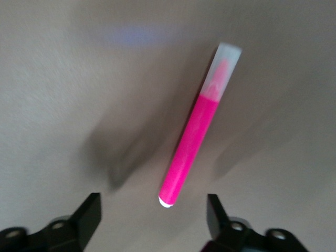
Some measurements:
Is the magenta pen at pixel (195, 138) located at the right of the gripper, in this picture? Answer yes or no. yes
